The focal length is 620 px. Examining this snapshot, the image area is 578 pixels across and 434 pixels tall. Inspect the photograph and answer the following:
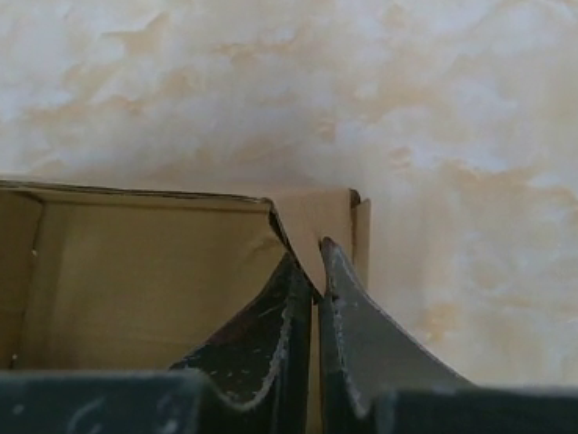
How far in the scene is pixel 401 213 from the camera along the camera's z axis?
0.701 ft

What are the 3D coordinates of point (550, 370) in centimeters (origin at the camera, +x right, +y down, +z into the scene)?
(8.6, 5.0, 19.9)

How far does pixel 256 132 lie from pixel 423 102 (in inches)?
2.45

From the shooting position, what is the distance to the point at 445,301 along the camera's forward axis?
0.684ft

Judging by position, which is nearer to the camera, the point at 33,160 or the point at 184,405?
the point at 184,405

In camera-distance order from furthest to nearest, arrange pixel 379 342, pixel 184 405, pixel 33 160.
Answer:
pixel 33 160 > pixel 379 342 > pixel 184 405

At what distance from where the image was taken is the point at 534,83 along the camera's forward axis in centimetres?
20.5

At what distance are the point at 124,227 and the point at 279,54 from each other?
8.7 cm

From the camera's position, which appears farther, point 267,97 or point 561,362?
point 267,97

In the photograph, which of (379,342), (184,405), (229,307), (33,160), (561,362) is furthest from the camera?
(33,160)

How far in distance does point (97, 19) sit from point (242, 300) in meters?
0.126

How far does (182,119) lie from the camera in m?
0.235

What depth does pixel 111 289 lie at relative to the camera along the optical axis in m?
0.234

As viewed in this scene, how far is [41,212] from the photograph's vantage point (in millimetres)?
240

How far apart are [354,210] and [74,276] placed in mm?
108

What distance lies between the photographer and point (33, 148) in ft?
0.816

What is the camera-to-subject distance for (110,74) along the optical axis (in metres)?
0.243

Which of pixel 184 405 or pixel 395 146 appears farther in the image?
pixel 395 146

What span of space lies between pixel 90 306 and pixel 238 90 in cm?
9.7

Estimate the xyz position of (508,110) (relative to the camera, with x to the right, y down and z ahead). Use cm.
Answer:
(7.6, -3.7, 20.7)

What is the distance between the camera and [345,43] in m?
0.222

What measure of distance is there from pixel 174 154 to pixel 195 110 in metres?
0.018

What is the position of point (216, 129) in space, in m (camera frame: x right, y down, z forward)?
(-0.027, -0.033, 0.231)
